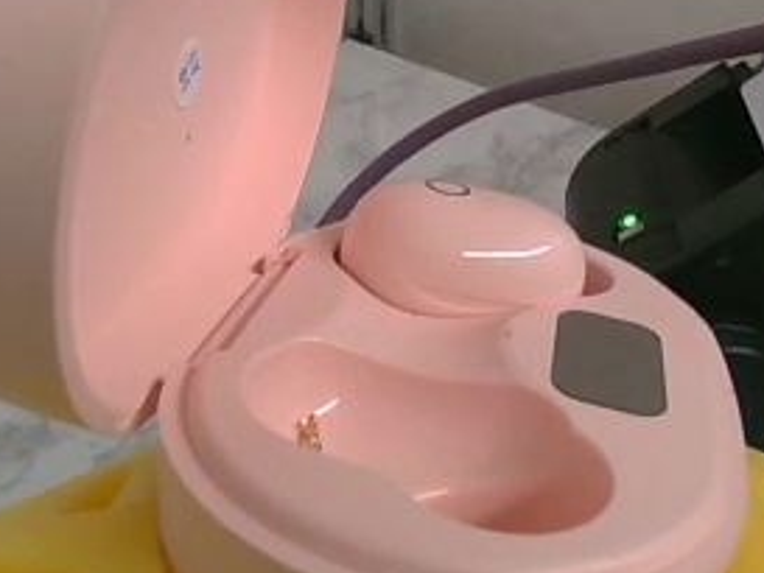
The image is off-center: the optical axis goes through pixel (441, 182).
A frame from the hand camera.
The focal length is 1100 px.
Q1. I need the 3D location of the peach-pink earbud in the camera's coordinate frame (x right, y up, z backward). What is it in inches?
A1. (0.0, -0.2, -3.5)

